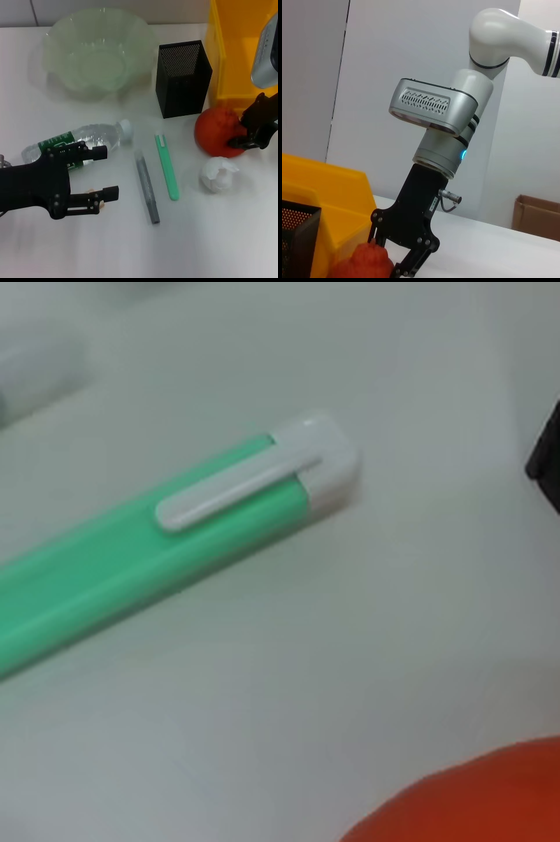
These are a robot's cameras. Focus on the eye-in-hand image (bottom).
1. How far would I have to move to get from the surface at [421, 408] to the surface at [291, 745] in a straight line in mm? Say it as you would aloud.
Sixty-nine millimetres.
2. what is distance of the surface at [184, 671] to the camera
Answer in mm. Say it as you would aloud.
Two hundred thirty millimetres.
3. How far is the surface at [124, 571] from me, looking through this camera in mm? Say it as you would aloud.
Two hundred twenty-five millimetres.
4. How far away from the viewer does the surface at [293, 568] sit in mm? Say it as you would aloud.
Two hundred thirty-nine millimetres.
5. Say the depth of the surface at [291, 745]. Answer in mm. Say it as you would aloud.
Two hundred twenty-six millimetres.
